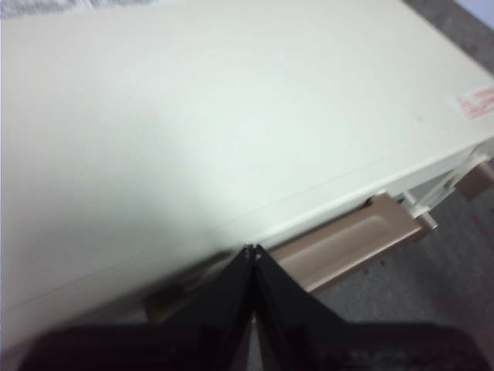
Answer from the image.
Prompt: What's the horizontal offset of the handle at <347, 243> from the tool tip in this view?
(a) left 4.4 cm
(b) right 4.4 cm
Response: (b)

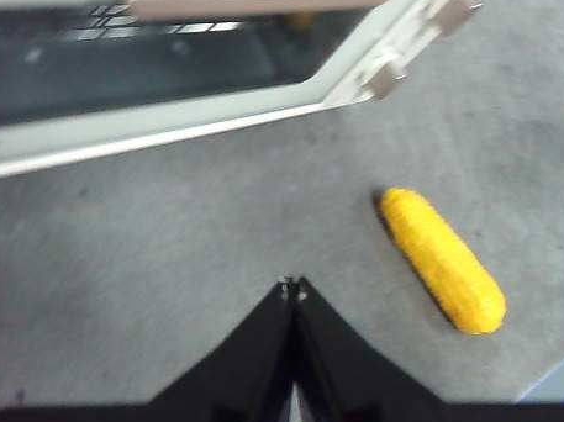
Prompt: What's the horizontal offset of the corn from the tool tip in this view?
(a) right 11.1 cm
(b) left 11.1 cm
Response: (a)

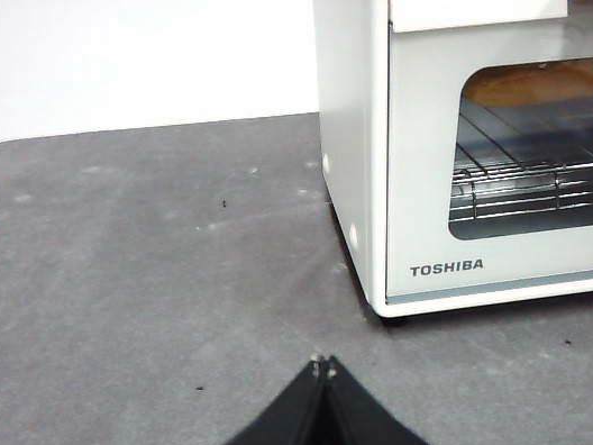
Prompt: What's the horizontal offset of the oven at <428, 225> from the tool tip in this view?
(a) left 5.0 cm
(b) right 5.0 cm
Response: (b)

